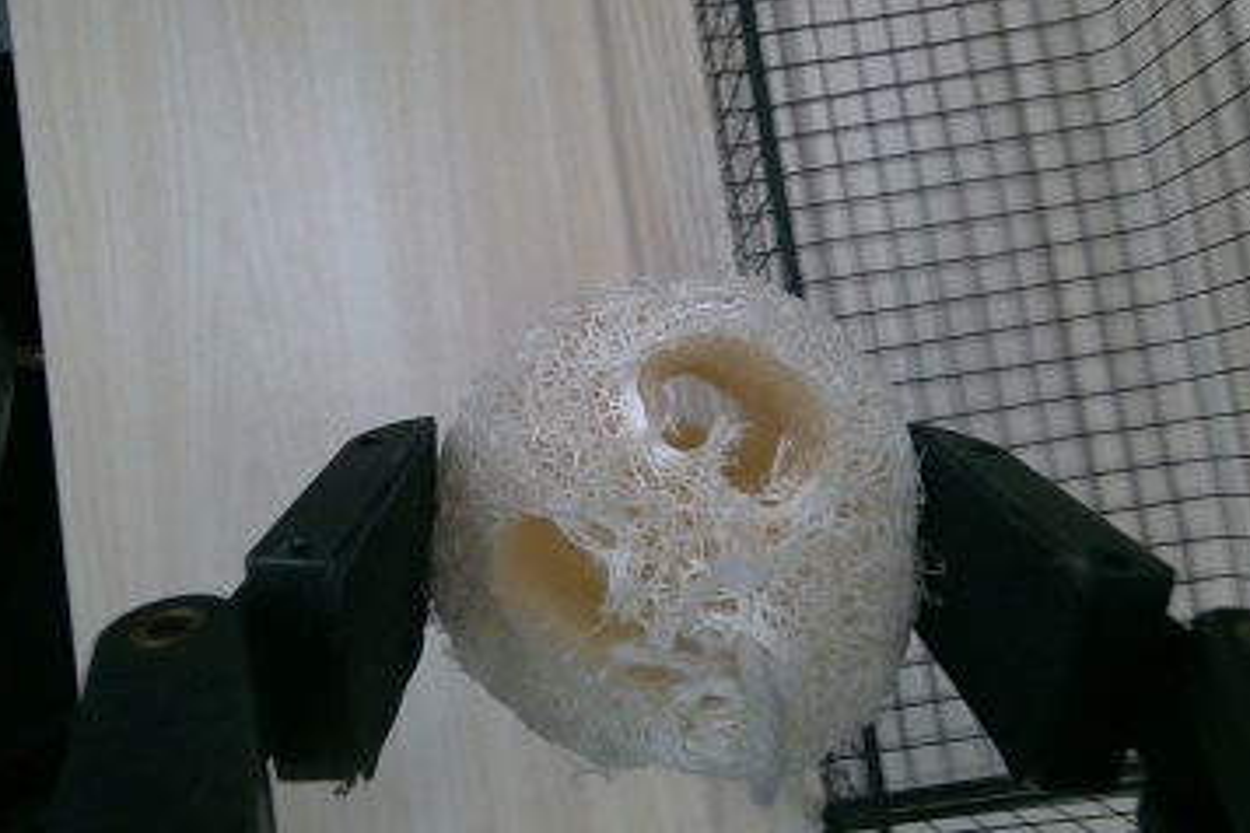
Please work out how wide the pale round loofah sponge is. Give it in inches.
2 inches
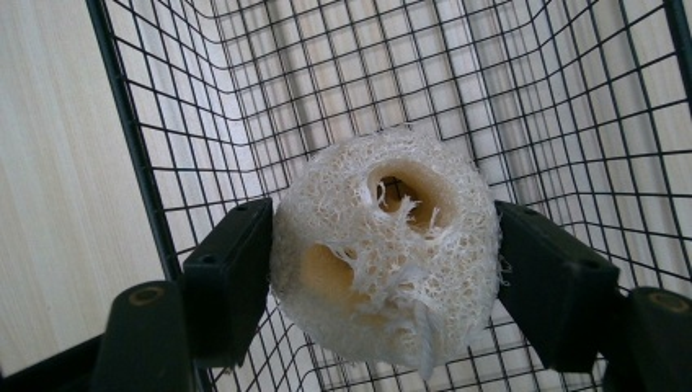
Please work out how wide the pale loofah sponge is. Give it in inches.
2 inches
